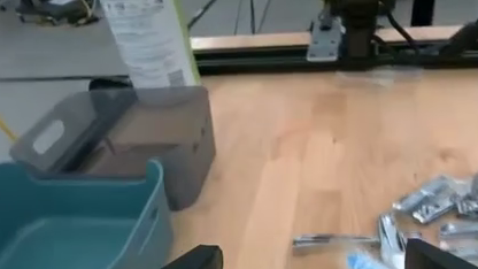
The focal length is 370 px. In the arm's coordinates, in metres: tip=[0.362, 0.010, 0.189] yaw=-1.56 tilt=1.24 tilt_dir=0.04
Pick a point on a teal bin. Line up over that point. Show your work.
Teal bin: pixel (33, 246)
Spot straight below the gripper: below the image
Offset right in the image ≈ -0.286 m
Offset up in the image ≈ 0.187 m
Image right, in the arm's axes = (cos(yaw), sin(yaw)) = (cos(-1.56), sin(-1.56)) = (0.011, -1.000)
Image up, in the arm's axes = (-sin(yaw), cos(yaw)) = (1.000, 0.011)
Move = offset right × image right + offset up × image up = -0.286 × (0.011, -1.000) + 0.187 × (1.000, 0.011) = (0.184, 0.288) m
Goal = tip + move = (0.362, 0.010) + (0.184, 0.288) = (0.546, 0.298) m
Length of the move = √(0.184² + 0.288²) = 0.342 m
Lined up before moving (within 0.02 m)? 0.342 ≥ 0.02, so no
